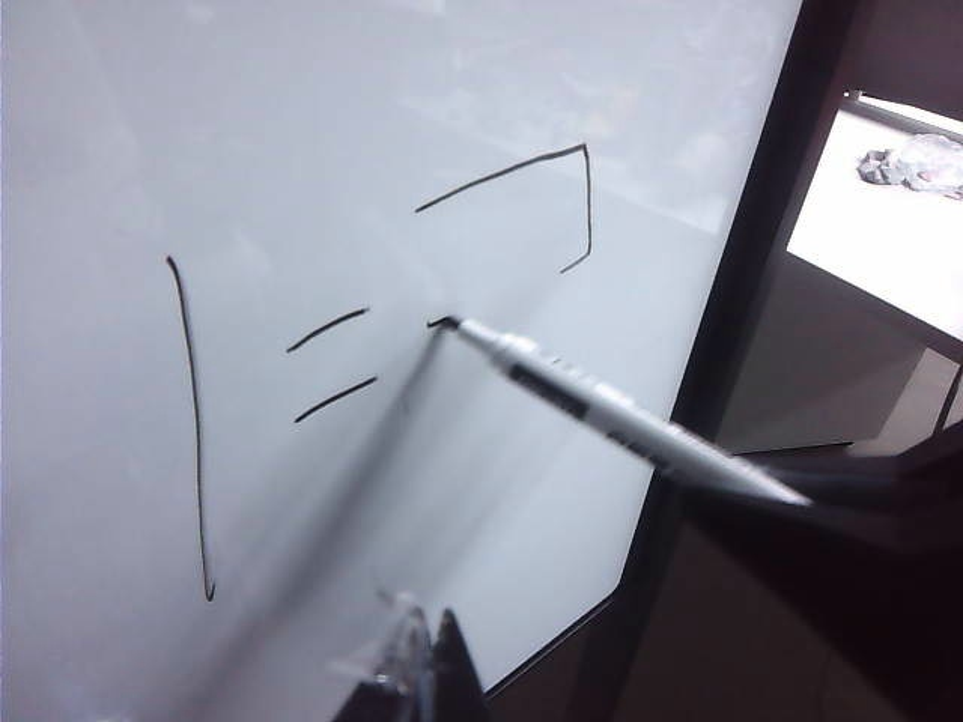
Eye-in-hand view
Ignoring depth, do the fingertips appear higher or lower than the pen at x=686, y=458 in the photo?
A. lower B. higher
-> A. lower
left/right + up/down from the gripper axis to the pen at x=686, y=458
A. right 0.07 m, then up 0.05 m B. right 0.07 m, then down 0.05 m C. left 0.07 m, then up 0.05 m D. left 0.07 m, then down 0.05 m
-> B. right 0.07 m, then down 0.05 m
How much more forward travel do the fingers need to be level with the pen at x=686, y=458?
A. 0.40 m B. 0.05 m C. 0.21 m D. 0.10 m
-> D. 0.10 m
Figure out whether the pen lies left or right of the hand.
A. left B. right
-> B. right
